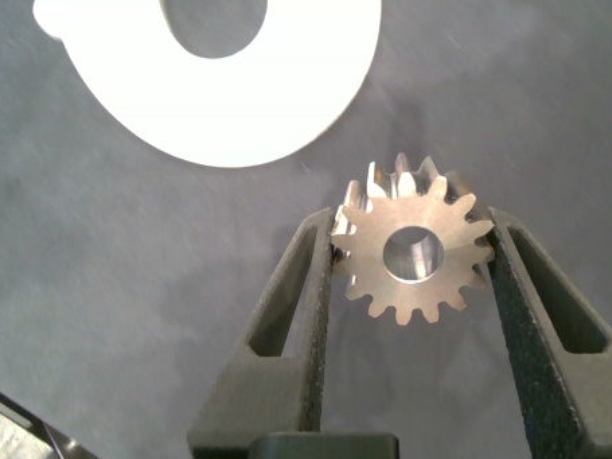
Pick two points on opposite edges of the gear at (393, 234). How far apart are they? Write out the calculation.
Actual size ≈ 3.9 cm
Edges: (336, 218), (486, 261)
Apparent size = sqrt((486 - 336)^2 + (261 - 218)^2) = 156 px
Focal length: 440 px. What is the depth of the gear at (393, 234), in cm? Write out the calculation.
Distance = focal length * actual size / apparent size = 440 * 3.9 / 156 = 11.0 cm
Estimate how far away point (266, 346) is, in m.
0.082
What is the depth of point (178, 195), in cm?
21.3
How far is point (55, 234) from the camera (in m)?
0.220
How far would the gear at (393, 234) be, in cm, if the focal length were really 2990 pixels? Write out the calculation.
Distance = focal length * actual size / apparent size = 2990 * 3.9 / 156 = 74.8 cm
